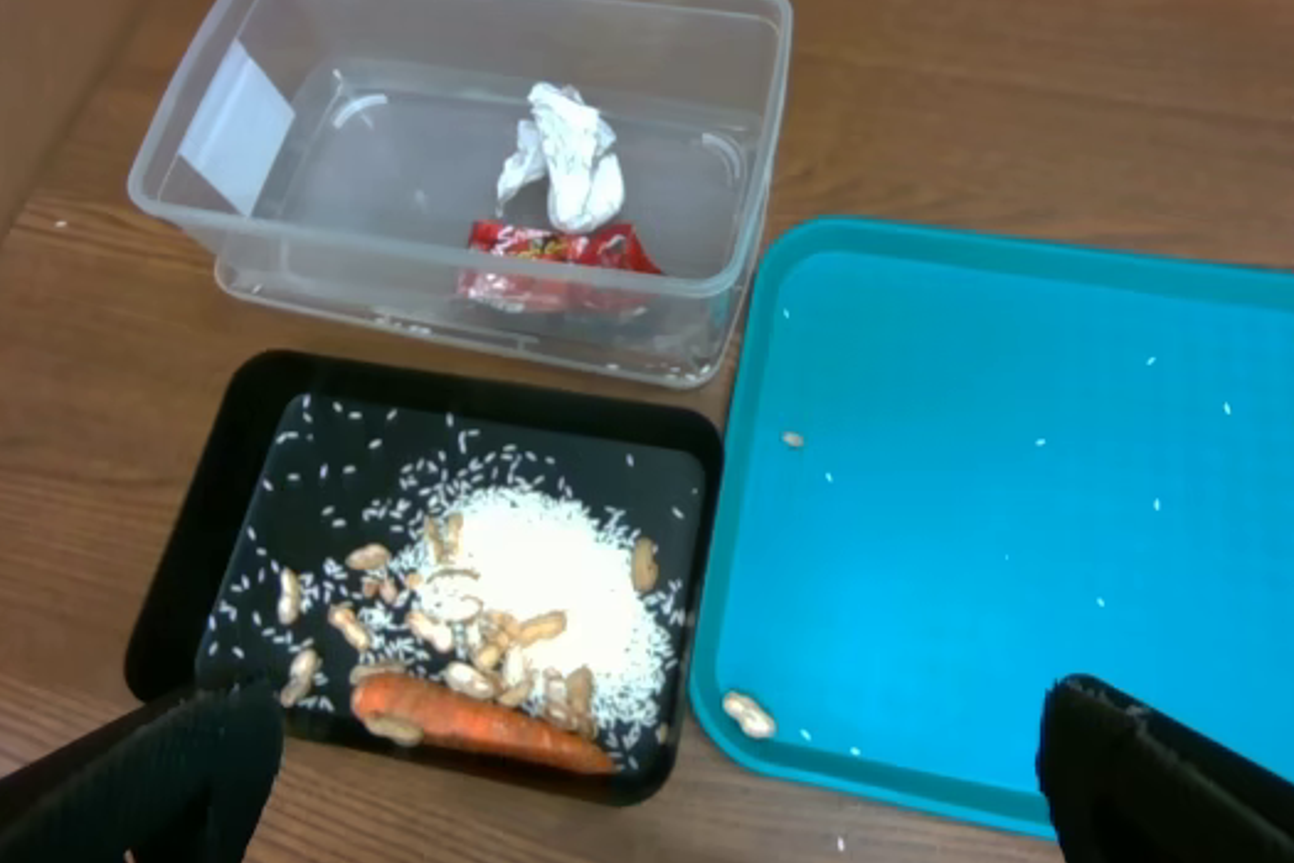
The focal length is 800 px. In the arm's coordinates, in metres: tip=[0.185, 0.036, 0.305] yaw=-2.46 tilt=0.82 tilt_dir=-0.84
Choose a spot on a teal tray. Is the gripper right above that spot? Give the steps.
Teal tray: pixel (1112, 484)
Where the gripper would land: (693, 724)
Gap right in the picture ≈ 0.216 m
Gap up in the picture ≈ 0.117 m
Picture right, in the arm's axes = (cos(yaw), sin(yaw)) = (cos(-2.46), sin(-2.46)) = (-0.777, -0.630)
Picture up, in the arm's axes = (-sin(yaw), cos(yaw)) = (0.630, -0.777)
Move = gap right × picture right + gap up × picture up = 0.216 × (-0.777, -0.630) + 0.117 × (0.630, -0.777) = (-0.094, -0.227) m
Goal = tip + move = (0.185, 0.036) + (-0.094, -0.227) = (0.091, -0.191) m
Length of the move = √((-0.094)² + (-0.227)²) = 0.246 m
Lined up (within 0.02 m)? 0.246 ≥ 0.02, so no
